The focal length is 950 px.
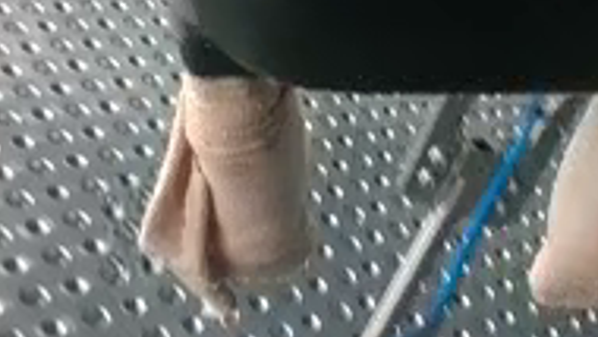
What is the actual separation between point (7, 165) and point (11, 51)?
0.072 meters

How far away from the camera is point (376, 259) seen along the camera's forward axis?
38.4 centimetres

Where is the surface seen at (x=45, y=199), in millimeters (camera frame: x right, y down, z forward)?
(-90, 11, 350)

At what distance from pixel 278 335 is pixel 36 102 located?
0.138 meters

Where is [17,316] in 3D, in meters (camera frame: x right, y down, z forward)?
(-0.087, 0.046, 0.306)

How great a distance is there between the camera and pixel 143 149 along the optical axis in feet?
1.282

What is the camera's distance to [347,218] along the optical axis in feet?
1.307

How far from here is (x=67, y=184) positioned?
1.178 feet

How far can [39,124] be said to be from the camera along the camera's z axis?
380mm

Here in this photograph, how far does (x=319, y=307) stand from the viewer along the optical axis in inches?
13.87

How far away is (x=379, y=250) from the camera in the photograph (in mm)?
390

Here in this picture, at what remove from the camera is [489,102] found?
0.517 metres

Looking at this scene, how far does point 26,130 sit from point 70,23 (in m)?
0.086
